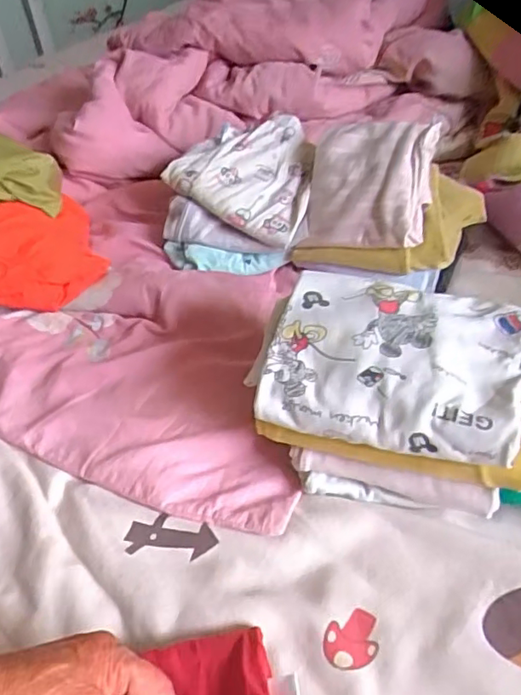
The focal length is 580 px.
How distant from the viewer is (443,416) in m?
0.387

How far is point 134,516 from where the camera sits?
0.468m

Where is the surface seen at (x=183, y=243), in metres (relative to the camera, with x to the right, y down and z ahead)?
(-0.091, -0.124, 0.684)

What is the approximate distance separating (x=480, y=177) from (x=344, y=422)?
1.791 ft

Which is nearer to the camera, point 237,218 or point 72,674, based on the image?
point 72,674

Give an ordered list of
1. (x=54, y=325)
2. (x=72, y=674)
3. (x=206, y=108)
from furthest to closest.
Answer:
(x=206, y=108) → (x=54, y=325) → (x=72, y=674)

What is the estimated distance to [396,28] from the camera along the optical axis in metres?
0.970

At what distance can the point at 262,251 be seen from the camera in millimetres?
664

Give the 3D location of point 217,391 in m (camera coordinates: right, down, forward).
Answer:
(-0.040, 0.041, 0.537)

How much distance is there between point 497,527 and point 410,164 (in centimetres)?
37.6

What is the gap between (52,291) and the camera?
602mm

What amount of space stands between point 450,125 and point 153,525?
783 millimetres

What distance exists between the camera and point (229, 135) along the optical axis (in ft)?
2.328

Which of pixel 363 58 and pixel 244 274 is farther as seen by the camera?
pixel 363 58

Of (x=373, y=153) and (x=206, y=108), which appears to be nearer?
(x=373, y=153)

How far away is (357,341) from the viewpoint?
42.5 cm

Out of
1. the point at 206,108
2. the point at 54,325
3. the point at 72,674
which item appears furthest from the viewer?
the point at 206,108

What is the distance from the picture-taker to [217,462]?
494mm

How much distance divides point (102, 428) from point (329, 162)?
0.394 meters

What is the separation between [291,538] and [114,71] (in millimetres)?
686

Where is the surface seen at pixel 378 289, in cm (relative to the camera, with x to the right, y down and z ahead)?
(9.4, -4.6, 46.1)

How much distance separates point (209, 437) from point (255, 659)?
18.7 cm

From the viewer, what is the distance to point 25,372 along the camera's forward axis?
55.7 centimetres
